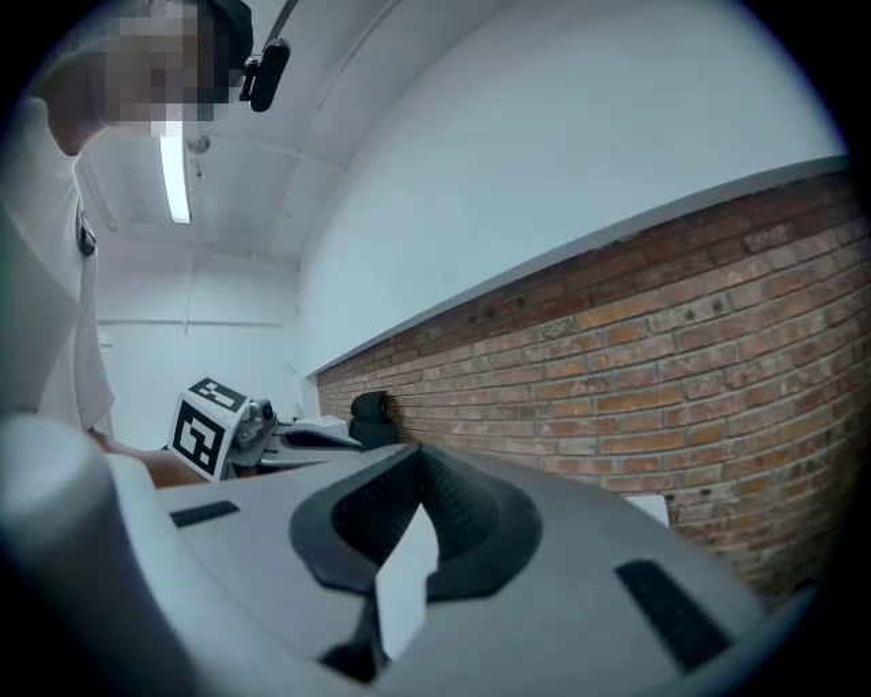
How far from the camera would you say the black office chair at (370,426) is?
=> 103.1 cm
